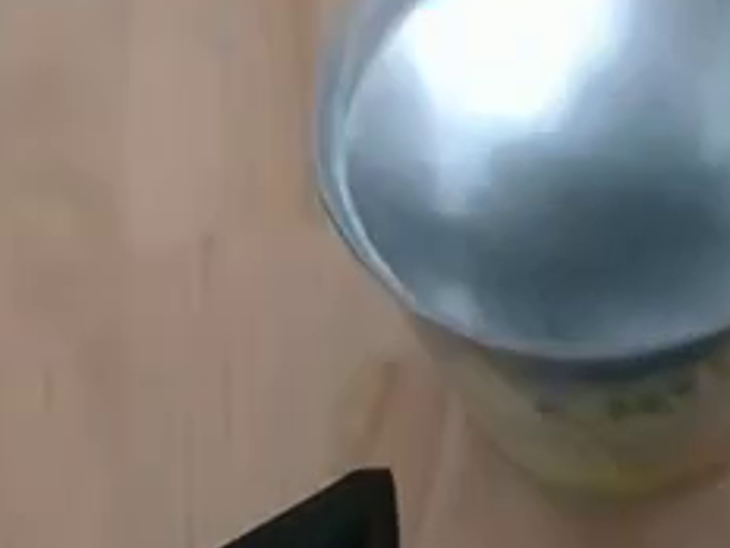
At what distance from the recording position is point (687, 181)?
0.367 feet

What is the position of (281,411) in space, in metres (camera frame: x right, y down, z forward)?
(-0.016, 0.029, 0.221)

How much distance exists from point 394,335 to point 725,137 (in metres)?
0.117

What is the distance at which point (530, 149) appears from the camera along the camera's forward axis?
118 mm

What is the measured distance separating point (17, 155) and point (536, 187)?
0.580 ft

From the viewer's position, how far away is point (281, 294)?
0.232 m

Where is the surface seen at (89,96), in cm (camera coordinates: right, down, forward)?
(-6.2, -4.1, 26.5)

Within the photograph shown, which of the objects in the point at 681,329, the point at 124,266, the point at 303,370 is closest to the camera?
the point at 681,329

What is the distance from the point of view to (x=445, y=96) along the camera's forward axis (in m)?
0.123

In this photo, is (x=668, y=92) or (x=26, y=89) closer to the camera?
(x=668, y=92)

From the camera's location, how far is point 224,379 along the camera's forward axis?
22.7 cm

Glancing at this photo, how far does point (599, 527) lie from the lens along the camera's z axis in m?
0.194

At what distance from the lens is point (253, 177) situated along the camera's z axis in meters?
0.245

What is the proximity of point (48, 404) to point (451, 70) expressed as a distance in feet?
0.471

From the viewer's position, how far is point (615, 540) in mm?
192

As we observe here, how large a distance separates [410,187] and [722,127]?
3.7 centimetres

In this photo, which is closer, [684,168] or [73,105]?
[684,168]
